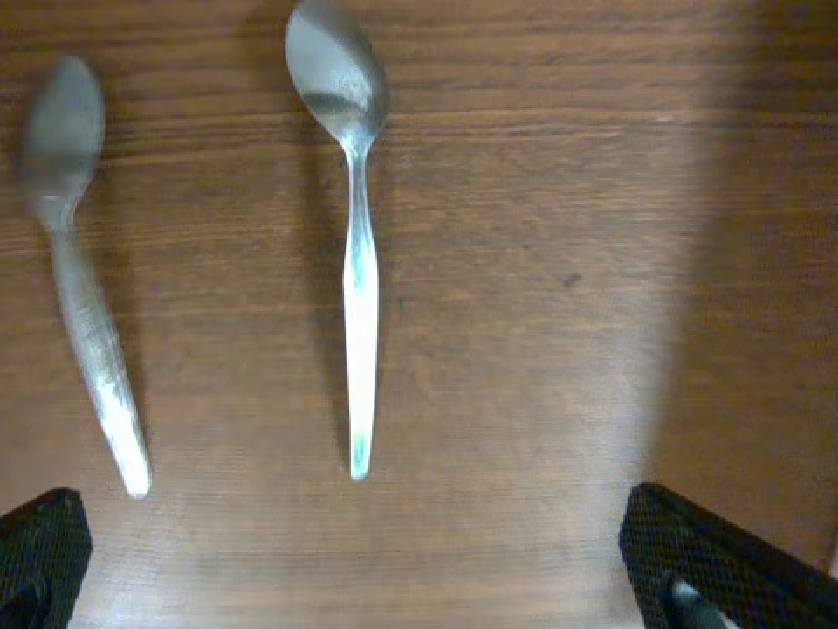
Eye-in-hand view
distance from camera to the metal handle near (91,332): 16.9 cm.
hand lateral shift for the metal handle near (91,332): 8.0 cm to the left.
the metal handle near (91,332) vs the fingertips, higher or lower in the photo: Higher.
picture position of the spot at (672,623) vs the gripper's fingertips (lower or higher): Lower.
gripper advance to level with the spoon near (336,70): 9.5 cm.
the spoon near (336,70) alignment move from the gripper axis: 0.6 cm to the left, 6.4 cm up.
